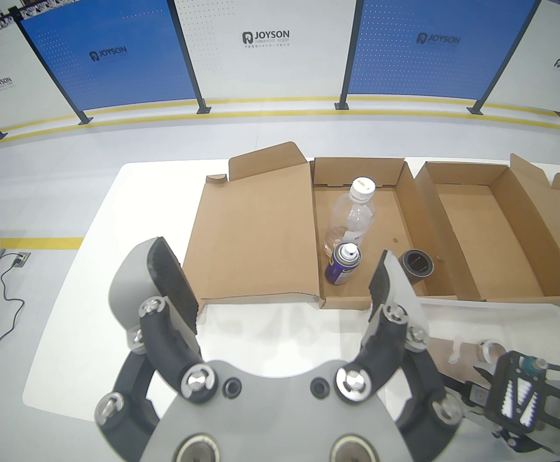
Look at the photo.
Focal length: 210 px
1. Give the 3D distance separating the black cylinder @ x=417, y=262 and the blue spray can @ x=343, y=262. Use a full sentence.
The black cylinder @ x=417, y=262 and the blue spray can @ x=343, y=262 are 6 inches apart.
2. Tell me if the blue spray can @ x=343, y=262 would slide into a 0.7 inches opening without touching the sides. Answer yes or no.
no
